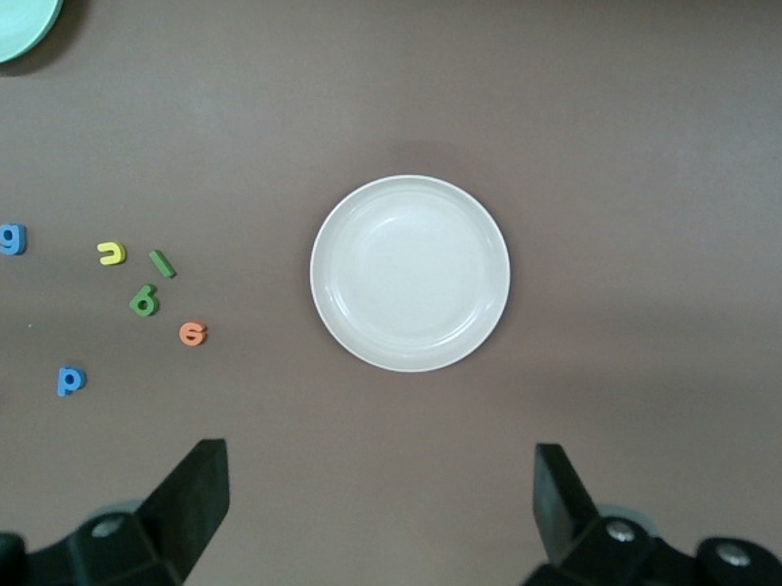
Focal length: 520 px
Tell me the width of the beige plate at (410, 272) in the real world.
0.199 meters
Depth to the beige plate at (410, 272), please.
0.537 meters
